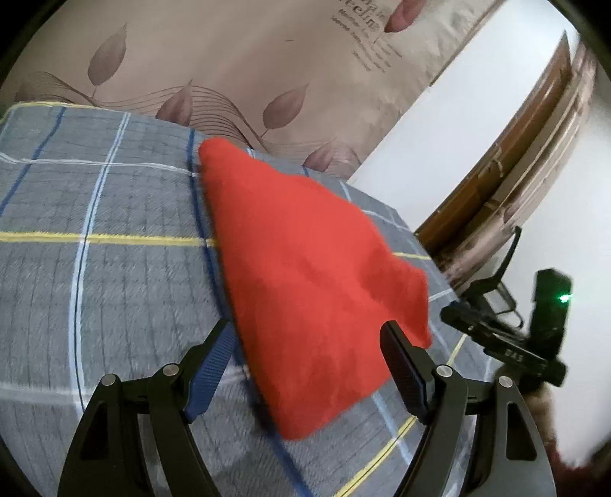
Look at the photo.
From the lens, the surface at 496,214 is about 827 mm away.
The Euclidean distance from the surface at 358,181 to the surface at 138,103 measures 478 mm.
Relative to the camera, the surface at 358,181 sits at a depth of 525 mm.
